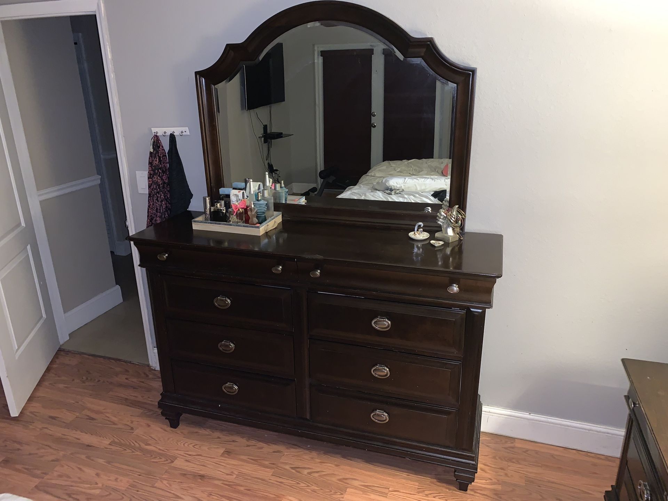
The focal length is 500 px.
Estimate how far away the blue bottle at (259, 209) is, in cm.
228.3
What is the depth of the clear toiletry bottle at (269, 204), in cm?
235.4
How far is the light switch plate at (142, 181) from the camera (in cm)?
272.9
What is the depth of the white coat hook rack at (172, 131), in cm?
258.6
